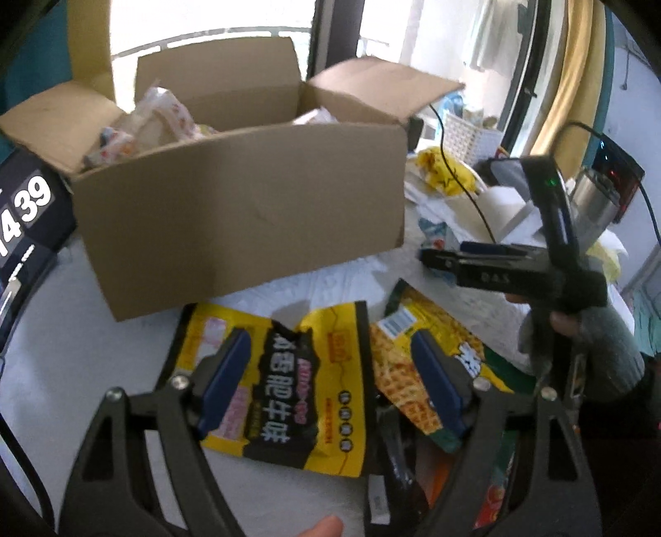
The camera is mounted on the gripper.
Of the spot at pixel <372, 86> and the spot at pixel <163, 105>, the camera is closer to the spot at pixel <163, 105>.
From the viewpoint of this photo, the spot at pixel <255, 218> is 0.163m away.
The direct distance between the spot at pixel <263, 435> and the spot at pixel <369, 148> works out to 0.214m.
The spot at pixel <369, 148> sits 0.181m from the camera.
Measured from the camera, the farther of the spot at pixel <492, 270> and the spot at pixel <263, 435> is the spot at pixel <492, 270>.
